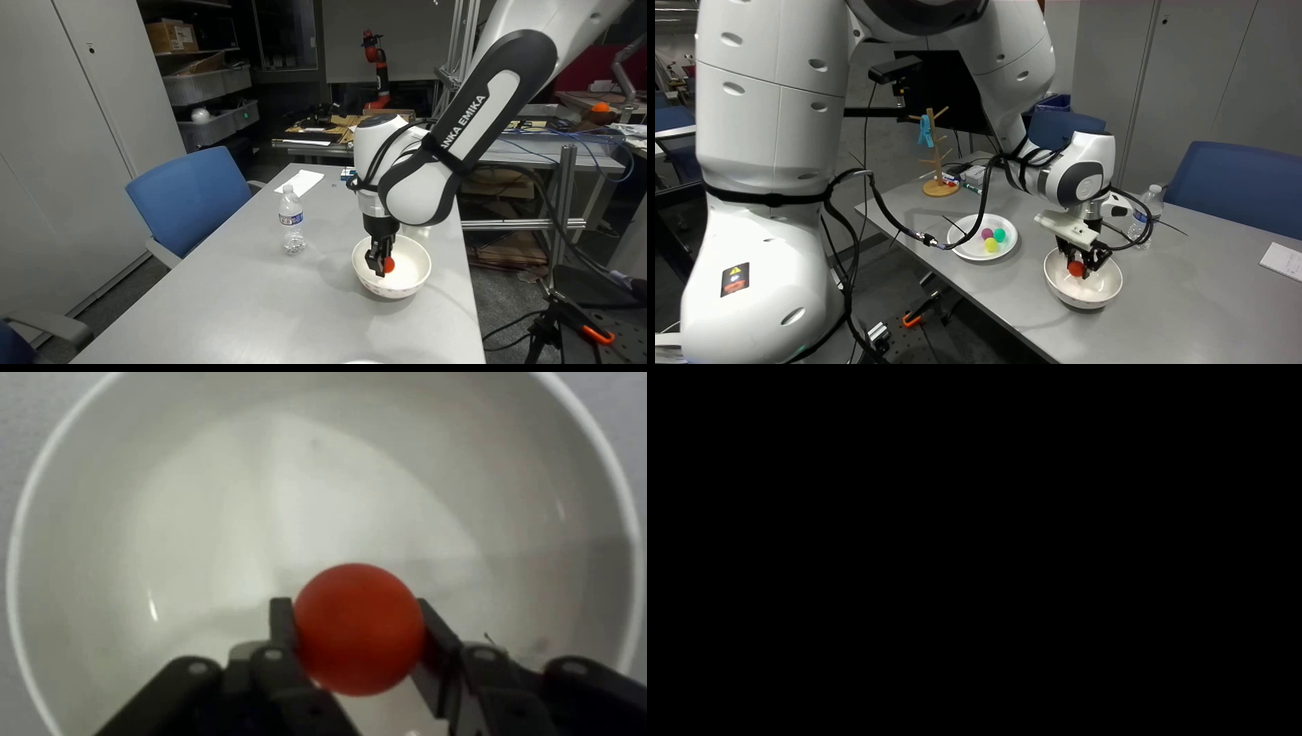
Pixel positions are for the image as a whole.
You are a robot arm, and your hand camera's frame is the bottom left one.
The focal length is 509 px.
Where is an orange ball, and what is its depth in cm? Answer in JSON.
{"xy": [360, 629], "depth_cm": 14.6}
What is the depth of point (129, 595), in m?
0.197
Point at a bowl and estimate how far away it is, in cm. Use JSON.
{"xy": [193, 516], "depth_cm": 20.1}
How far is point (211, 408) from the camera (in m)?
0.172
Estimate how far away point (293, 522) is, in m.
0.203
